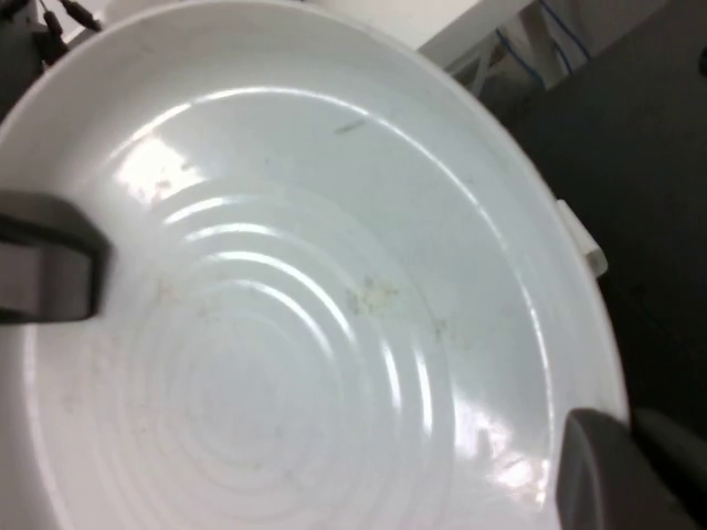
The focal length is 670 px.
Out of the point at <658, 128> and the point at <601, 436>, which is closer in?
point at <601, 436>
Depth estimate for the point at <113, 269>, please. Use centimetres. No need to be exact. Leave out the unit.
19
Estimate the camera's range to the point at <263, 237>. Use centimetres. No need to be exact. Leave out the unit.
18
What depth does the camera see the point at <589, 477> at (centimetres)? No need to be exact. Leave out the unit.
10
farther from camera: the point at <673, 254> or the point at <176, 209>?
point at <673, 254>
